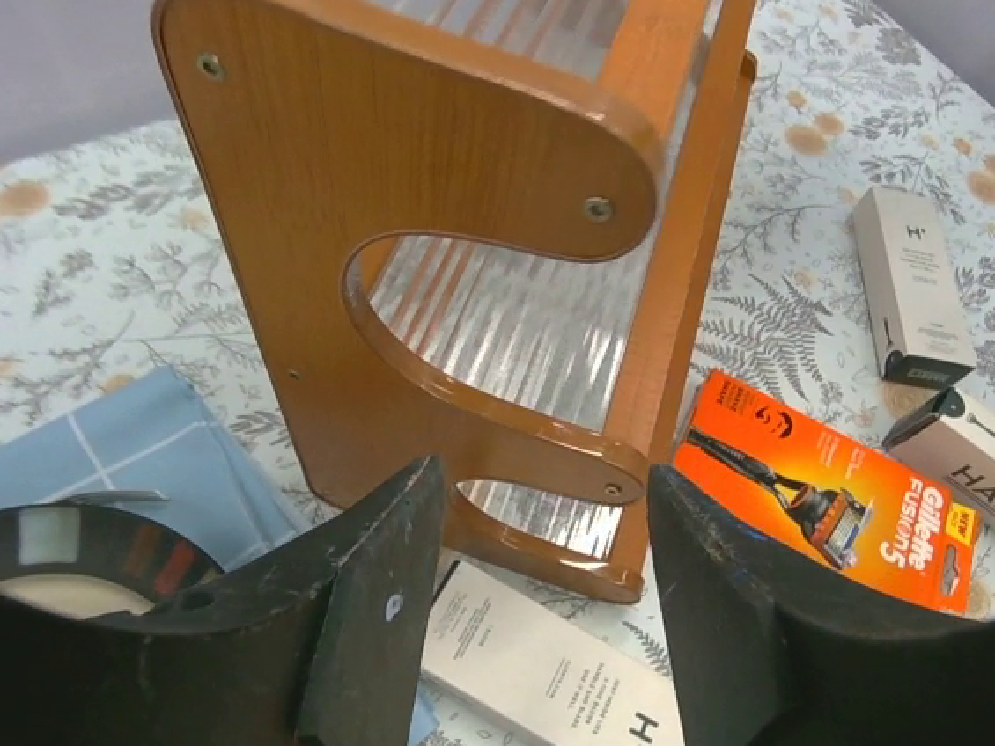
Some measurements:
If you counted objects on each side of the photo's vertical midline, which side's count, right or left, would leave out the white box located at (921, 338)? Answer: Left
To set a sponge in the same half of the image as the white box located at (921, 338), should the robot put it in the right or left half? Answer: Right
